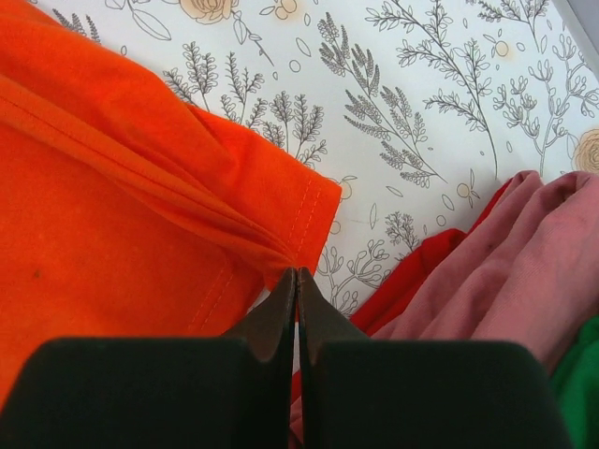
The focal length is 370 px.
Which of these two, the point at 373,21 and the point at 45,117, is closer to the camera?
the point at 45,117

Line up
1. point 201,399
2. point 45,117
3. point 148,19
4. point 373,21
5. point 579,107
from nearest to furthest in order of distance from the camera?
1. point 201,399
2. point 45,117
3. point 148,19
4. point 373,21
5. point 579,107

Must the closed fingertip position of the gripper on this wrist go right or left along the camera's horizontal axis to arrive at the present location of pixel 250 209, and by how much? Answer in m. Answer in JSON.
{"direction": "left", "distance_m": 0.022}

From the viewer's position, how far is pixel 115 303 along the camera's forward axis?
0.166 m

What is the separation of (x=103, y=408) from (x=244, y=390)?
0.015 meters

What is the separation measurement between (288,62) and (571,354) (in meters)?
0.180

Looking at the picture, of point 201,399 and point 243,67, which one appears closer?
point 201,399

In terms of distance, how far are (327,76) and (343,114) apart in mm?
22

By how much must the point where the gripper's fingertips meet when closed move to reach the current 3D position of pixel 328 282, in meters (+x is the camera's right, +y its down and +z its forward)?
(0.016, 0.010, 0.045)

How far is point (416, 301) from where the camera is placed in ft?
0.540

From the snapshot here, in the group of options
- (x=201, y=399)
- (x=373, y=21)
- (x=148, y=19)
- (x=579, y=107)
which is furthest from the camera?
(x=579, y=107)

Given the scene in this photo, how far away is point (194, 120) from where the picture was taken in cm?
16.7

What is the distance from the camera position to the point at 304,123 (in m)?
0.191

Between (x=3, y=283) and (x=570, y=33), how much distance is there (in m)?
0.340

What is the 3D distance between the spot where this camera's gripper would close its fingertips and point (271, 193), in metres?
0.047

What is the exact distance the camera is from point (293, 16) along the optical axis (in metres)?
0.189

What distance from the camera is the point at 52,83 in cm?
15.6

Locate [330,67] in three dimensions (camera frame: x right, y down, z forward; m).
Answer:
(0.016, -0.085, 0.194)

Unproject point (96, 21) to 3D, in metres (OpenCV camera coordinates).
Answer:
(-0.094, -0.096, 0.169)

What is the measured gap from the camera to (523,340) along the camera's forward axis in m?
0.129

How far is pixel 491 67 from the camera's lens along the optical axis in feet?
0.707

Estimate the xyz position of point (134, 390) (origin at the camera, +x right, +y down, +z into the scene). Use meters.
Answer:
(-0.014, 0.014, 0.031)

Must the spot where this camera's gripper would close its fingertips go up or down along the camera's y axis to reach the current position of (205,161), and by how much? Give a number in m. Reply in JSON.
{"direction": "up", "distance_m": 0.050}

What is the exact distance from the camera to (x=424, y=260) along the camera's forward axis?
7.69 inches

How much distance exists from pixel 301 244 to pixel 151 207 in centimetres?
7.1

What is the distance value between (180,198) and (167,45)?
0.078m

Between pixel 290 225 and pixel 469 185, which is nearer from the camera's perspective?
pixel 290 225
